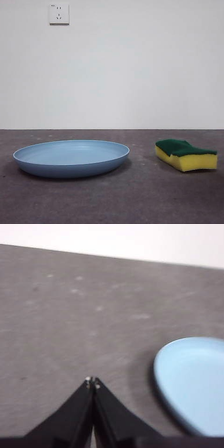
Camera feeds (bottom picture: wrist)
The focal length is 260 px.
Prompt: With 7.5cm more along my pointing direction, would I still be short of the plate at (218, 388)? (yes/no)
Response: Yes

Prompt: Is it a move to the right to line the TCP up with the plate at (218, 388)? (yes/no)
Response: Yes

